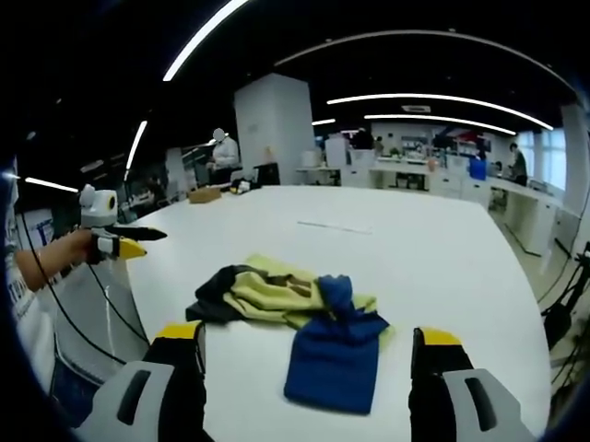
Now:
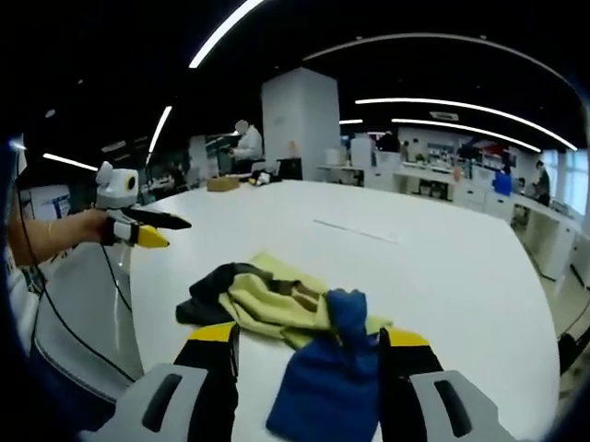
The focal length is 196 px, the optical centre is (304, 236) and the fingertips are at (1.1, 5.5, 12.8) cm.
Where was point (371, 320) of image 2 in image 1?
[356, 298]
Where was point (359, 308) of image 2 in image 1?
[345, 288]
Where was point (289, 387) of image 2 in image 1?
[297, 359]
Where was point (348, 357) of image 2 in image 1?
[342, 328]
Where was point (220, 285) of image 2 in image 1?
[223, 286]
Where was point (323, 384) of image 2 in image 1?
[325, 352]
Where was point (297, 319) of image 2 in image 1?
[296, 303]
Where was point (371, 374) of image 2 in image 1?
[363, 338]
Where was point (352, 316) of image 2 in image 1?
[340, 295]
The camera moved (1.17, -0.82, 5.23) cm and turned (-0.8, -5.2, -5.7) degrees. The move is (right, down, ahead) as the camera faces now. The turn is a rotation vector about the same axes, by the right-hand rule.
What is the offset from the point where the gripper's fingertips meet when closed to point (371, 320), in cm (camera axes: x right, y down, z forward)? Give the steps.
In image 1: (356, 298)
Lens distortion: too large to triangulate
Estimated depth ≈ 24.0 cm
Right of the camera ≈ 9.1 cm
Down from the camera ≈ 11.7 cm
Offset = (right, down, depth) - fingertips = (9.1, 11.7, 24.0) - (1.1, 5.5, 12.8) = (8.0, 6.2, 11.2) cm
Is that point where the fingertips would close? no
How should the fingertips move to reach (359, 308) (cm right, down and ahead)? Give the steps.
In image 1: (345, 288)
Lens distortion: too large to triangulate
Estimated depth ≈ 20.6 cm
Right of the camera ≈ 6.3 cm
Down from the camera ≈ 8.3 cm
Offset = (right, down, depth) - fingertips = (6.3, 8.3, 20.6) - (1.1, 5.5, 12.8) = (5.2, 2.8, 7.8) cm
Is that point where the fingertips would close? no
